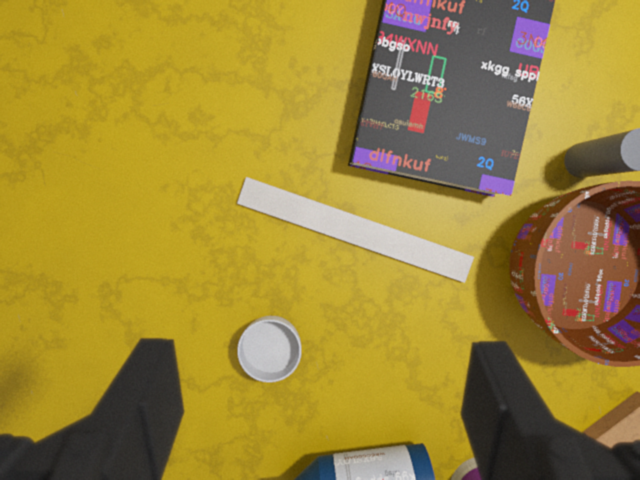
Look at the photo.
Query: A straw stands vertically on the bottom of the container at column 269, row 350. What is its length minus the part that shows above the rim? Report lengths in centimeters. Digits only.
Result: 1.8
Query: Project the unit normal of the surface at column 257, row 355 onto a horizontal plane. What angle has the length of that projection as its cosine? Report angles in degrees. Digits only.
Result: 90
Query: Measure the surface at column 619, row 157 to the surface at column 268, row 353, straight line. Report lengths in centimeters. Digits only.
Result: 30.3
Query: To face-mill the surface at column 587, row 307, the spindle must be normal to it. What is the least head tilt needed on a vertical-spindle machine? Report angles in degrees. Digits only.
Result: 0
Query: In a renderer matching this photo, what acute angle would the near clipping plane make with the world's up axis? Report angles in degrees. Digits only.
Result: 86
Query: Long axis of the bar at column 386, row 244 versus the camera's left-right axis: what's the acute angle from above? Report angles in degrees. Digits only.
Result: 19
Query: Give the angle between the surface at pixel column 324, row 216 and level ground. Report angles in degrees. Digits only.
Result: 0
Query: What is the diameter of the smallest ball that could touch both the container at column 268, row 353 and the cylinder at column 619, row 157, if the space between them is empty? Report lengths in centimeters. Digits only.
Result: 26.4
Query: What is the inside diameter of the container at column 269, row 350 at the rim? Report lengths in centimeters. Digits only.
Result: 4.8
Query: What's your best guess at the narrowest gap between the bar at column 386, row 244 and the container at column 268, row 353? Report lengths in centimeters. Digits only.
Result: 7.8
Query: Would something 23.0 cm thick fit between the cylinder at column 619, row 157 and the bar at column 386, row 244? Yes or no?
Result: no
